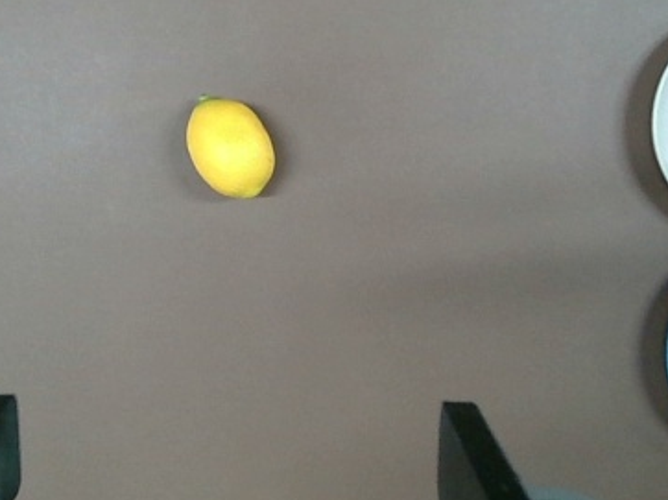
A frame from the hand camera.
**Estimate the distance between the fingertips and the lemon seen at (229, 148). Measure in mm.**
about 402 millimetres

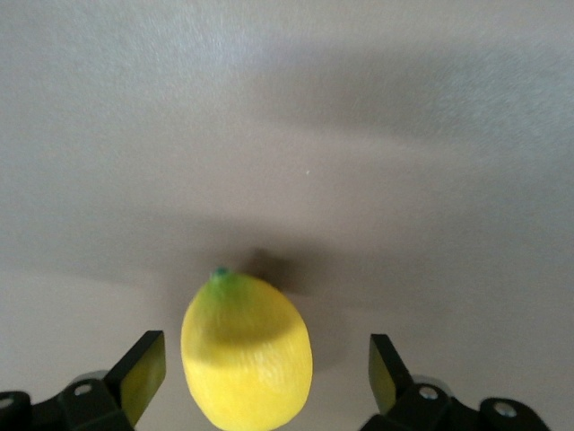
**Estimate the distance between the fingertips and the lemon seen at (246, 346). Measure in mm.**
about 34 millimetres

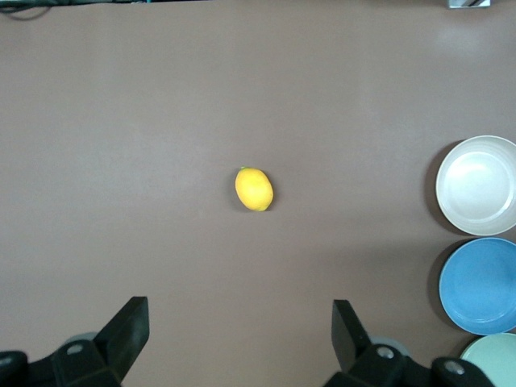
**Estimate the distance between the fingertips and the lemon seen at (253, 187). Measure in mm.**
about 407 millimetres

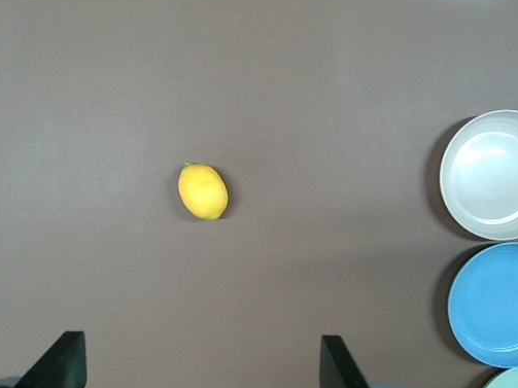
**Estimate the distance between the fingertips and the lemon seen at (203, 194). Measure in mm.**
about 400 millimetres

